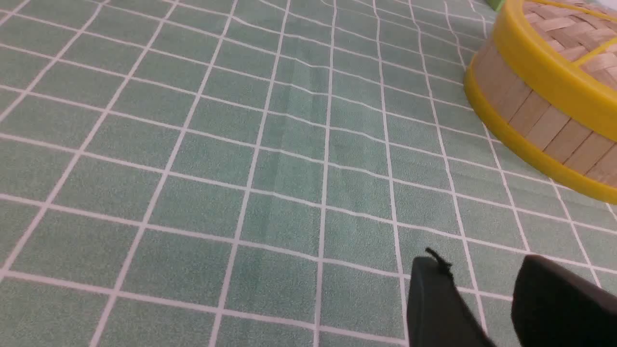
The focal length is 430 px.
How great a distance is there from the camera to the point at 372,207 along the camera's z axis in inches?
10.82

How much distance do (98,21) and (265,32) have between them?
0.13 meters

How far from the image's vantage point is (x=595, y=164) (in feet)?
1.08

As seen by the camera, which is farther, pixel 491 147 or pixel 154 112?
pixel 491 147

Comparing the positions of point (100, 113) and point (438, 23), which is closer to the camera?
point (100, 113)

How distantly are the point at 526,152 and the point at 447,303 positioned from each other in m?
0.31

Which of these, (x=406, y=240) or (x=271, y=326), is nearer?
(x=271, y=326)

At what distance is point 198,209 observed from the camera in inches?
9.34

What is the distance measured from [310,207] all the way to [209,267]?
2.85 inches

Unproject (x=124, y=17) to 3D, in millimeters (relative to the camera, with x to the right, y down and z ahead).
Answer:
(-147, -128, 346)

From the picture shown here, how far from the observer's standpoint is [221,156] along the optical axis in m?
0.27

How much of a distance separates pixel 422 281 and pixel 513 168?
289 millimetres

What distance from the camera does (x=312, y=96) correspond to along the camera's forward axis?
1.118 feet

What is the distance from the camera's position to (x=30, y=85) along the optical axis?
26.8 centimetres

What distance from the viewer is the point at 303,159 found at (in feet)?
0.95

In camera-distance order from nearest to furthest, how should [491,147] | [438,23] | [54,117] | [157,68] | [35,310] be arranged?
[35,310] < [54,117] < [157,68] < [491,147] < [438,23]

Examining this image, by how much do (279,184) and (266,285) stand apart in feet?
0.23

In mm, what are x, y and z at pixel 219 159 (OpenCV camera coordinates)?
(-56, -12, 267)

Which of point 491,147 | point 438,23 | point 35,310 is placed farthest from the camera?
point 438,23

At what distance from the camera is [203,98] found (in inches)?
11.95

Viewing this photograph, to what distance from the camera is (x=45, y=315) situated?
180 mm

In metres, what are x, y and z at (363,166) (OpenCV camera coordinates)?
(0.036, -0.009, 0.300)

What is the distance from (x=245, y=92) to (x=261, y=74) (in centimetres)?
3.0
